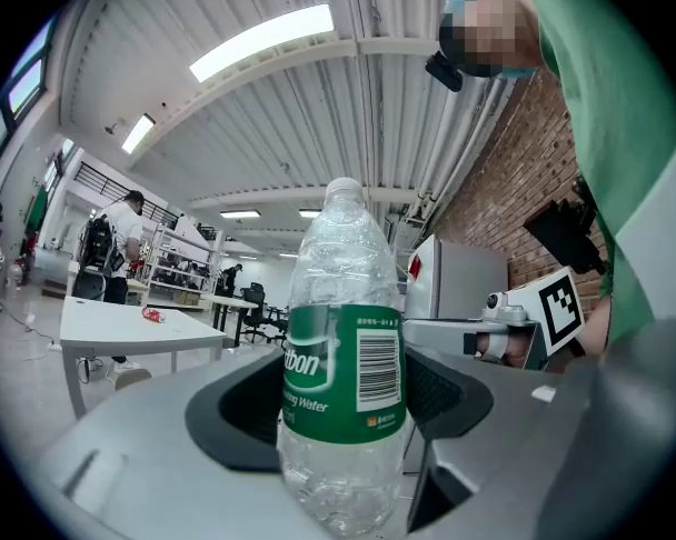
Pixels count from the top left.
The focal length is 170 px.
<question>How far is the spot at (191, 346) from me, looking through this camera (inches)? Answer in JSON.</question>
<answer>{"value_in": 24.0}</answer>
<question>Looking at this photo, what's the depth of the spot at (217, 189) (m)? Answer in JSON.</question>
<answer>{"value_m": 2.908}</answer>
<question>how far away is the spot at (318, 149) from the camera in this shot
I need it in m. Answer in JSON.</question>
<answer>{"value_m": 1.829}</answer>
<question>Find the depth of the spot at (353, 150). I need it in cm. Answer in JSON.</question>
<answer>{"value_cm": 181.8}</answer>
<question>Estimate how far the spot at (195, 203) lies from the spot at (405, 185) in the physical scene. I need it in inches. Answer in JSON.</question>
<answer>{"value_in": 187.1}</answer>
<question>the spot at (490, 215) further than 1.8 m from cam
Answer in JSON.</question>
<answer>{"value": false}</answer>
